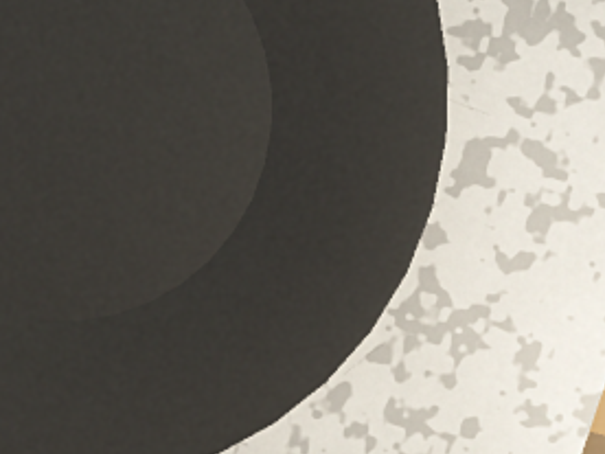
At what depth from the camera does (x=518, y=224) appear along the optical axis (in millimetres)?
280

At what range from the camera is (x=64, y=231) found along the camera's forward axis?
26.0 cm

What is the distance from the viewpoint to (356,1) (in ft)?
0.83

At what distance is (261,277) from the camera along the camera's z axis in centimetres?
26.3

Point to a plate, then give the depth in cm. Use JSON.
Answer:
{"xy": [60, 91], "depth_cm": 25.6}

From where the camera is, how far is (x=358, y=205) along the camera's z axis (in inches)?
10.25
